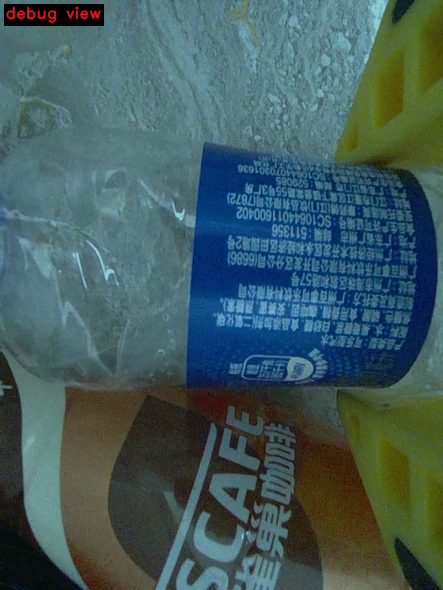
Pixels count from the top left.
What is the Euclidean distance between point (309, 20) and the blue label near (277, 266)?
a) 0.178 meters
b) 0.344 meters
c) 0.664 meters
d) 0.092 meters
d
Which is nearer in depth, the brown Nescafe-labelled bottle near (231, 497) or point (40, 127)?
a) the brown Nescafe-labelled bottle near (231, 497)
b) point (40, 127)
a
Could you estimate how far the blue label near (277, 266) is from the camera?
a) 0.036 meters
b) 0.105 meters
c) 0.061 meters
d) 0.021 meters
c
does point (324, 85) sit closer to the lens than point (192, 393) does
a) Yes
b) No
b
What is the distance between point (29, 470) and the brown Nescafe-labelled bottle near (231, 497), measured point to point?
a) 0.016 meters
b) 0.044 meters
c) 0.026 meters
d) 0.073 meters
b
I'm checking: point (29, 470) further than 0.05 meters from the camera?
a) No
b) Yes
b
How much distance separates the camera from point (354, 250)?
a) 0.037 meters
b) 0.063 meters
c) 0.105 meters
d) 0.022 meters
b
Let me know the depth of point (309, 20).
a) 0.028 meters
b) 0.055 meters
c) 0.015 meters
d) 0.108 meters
d
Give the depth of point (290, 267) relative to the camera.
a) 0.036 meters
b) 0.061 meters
b
